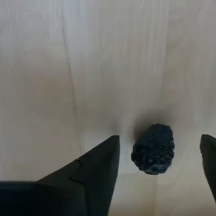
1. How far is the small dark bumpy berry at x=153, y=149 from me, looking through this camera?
Approximately 9.8 centimeters.
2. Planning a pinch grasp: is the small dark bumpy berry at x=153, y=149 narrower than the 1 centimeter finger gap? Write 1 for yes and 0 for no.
0
